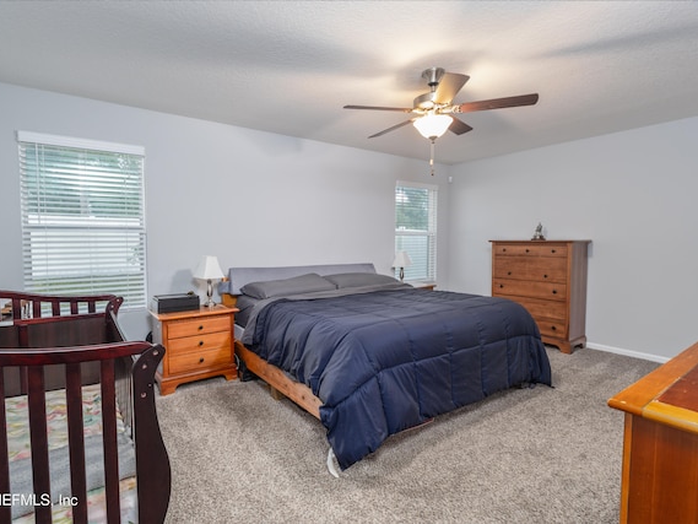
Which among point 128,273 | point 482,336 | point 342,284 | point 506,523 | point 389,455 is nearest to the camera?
point 506,523

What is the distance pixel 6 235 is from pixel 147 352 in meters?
2.67

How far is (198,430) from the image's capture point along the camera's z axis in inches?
92.0

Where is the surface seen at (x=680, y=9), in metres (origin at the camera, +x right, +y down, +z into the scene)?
(1.61, -1.23, 1.87)

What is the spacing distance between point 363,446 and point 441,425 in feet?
2.46

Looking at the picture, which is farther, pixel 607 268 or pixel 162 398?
pixel 607 268

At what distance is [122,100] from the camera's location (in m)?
2.95

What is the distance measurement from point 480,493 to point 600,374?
227 cm

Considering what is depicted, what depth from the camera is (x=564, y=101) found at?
3.04 meters

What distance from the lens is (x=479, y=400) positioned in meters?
2.60

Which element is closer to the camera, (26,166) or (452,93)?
(452,93)

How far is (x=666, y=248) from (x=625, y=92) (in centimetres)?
174

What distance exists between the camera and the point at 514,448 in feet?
7.22

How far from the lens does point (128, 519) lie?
3.35 ft

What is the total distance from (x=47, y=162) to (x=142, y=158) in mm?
679

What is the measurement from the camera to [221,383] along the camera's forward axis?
3.12 metres

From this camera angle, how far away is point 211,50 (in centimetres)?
220

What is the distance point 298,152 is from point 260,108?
3.24 feet

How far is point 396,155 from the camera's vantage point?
4966 mm

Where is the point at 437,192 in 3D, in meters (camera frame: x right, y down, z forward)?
(1.31, -1.04, 5.56)

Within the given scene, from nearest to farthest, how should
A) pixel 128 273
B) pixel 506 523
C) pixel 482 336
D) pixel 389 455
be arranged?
pixel 506 523 < pixel 389 455 < pixel 482 336 < pixel 128 273

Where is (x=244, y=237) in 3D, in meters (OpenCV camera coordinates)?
(-1.08, -0.25, 3.79)
